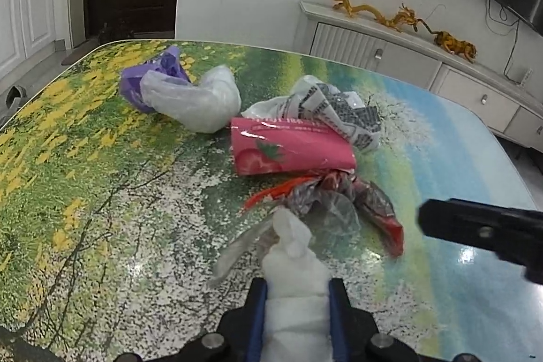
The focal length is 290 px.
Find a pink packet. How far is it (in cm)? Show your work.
Location: (264, 145)
Edge pixels: (231, 146), (350, 146)
Size in pixels = 350 − 231 = 119 px
Real size ≈ 6.9 cm
Distance from the camera = focal length × real size ÷ size in pixels = 290 × 6.9 ÷ 119 = 16.8 cm
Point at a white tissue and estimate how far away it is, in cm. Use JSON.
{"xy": [295, 355], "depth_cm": 9.4}
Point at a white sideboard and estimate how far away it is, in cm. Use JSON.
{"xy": [326, 33], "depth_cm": 95.0}
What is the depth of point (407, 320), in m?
0.135
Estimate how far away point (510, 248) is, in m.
0.089
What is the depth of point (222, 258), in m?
0.139
